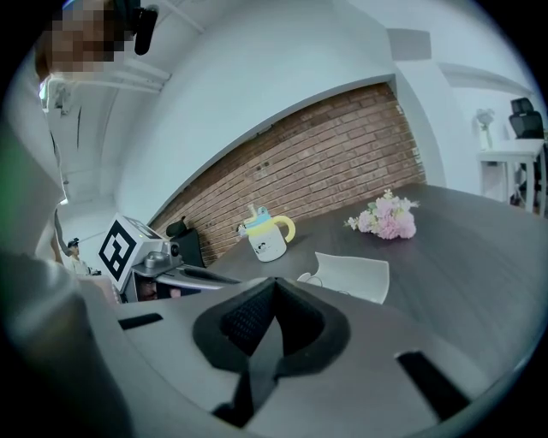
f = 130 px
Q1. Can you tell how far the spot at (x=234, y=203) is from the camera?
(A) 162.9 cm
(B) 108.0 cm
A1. B

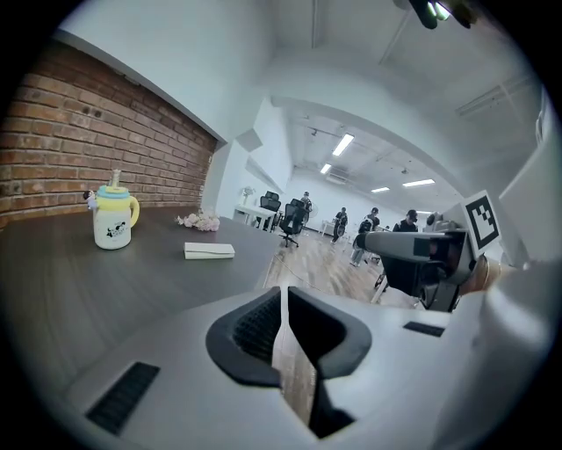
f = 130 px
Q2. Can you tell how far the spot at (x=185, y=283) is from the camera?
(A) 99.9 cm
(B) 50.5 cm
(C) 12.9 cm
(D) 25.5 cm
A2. D

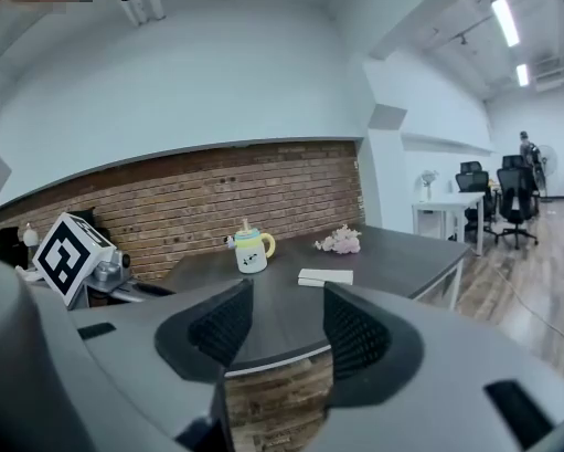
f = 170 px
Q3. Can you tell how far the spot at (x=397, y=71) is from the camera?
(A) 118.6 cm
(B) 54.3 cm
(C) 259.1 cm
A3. A

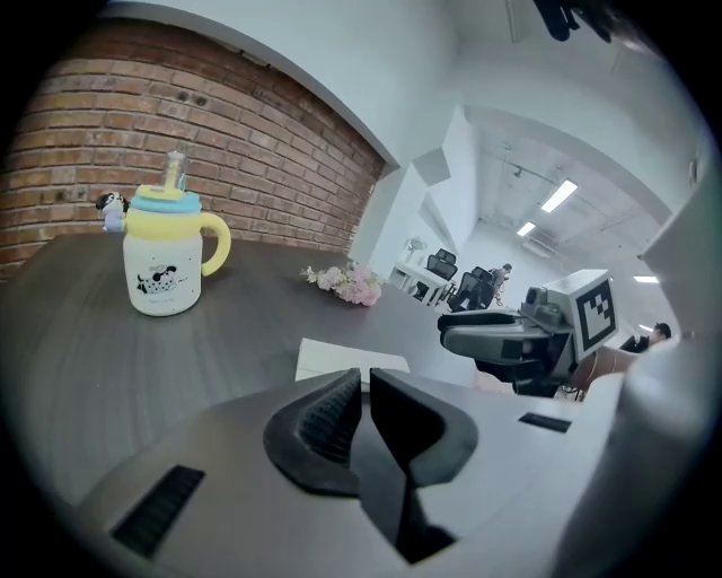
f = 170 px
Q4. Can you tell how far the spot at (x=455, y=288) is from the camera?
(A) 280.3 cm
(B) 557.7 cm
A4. A

